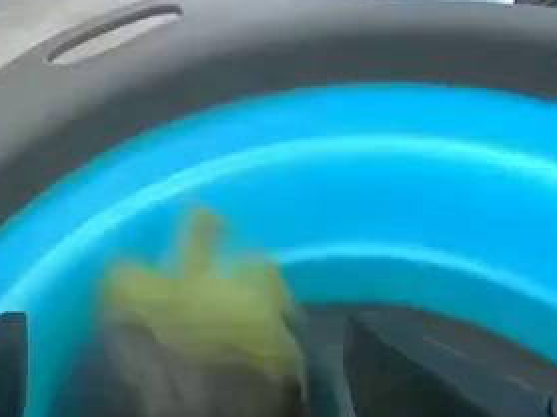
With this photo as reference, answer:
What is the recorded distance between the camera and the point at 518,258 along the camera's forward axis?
6.22 inches

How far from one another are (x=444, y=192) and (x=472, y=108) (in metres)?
0.02

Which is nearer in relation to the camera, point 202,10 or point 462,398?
point 462,398

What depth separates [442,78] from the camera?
0.15m

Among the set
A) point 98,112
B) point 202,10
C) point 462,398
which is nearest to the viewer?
point 462,398

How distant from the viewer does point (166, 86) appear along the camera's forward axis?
145 millimetres

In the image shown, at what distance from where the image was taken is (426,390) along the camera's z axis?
87 millimetres

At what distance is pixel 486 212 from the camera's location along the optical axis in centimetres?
15.8

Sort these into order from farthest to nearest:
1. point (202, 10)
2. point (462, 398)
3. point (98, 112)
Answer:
point (202, 10)
point (98, 112)
point (462, 398)

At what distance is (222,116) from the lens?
15.3cm

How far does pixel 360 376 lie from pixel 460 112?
74 mm

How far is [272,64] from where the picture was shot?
152mm

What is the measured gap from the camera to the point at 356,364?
0.351 feet

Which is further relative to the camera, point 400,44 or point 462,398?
point 400,44

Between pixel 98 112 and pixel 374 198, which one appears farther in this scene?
pixel 374 198

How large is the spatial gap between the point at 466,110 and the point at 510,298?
45mm

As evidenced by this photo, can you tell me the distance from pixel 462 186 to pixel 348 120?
0.03m

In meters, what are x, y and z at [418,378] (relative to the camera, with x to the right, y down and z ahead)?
(0.018, 0.022, 0.089)

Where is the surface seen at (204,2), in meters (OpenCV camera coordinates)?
(-0.019, -0.051, 0.161)

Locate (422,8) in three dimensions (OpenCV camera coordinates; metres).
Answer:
(0.030, -0.044, 0.153)

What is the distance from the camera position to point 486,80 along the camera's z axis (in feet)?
0.50

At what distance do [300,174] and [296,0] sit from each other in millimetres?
41
